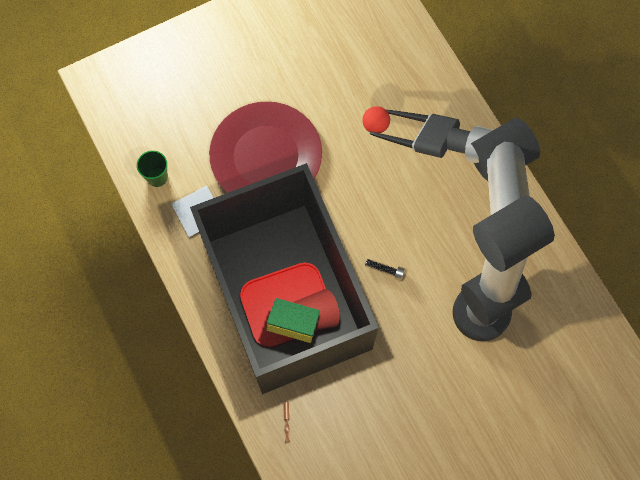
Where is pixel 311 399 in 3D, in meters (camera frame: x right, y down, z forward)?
(-0.018, 0.345, 2.052)

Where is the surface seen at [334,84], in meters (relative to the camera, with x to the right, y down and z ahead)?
(0.035, -0.375, 2.286)

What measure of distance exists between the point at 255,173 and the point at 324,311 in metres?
0.40

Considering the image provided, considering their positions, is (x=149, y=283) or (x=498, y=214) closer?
(x=498, y=214)

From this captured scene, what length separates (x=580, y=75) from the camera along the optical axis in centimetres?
296.9

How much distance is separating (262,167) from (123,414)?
0.88 metres

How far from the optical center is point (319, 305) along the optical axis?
6.608 feet

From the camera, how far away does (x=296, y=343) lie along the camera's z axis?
208.7 cm

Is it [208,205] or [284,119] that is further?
[284,119]

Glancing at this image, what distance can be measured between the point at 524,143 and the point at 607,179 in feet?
3.55

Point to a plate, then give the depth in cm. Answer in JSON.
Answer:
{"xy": [262, 144], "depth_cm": 223.2}

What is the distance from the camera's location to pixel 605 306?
6.950ft

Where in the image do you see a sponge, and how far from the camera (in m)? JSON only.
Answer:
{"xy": [293, 320], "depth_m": 1.943}

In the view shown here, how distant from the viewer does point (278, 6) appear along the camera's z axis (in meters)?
2.35

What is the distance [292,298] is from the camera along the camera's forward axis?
2.12m

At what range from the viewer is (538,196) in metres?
2.20

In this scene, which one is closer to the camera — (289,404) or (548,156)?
(289,404)

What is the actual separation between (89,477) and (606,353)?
55.59 inches

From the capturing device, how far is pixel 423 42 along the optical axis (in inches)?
91.41
